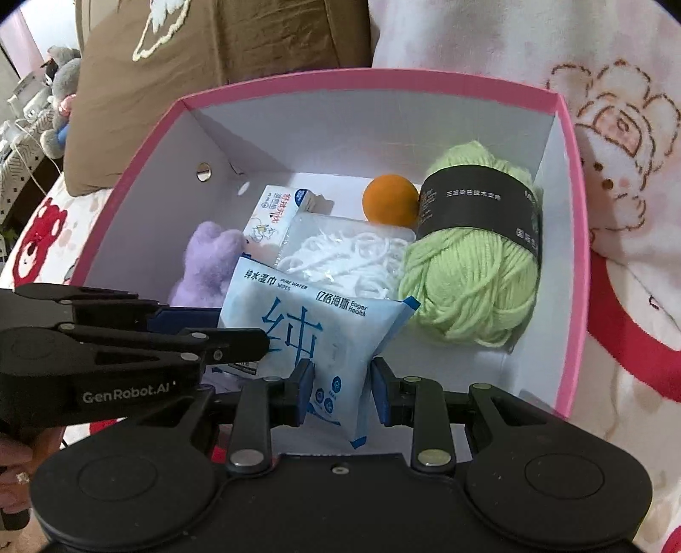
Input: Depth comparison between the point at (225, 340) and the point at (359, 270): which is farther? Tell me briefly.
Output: Looks like the point at (359, 270).
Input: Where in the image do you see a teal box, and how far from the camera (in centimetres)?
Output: I can't see the teal box here.
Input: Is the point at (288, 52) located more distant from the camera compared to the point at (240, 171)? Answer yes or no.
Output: No.
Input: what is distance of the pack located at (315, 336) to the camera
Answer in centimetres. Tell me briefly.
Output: Close to 13.8 centimetres.
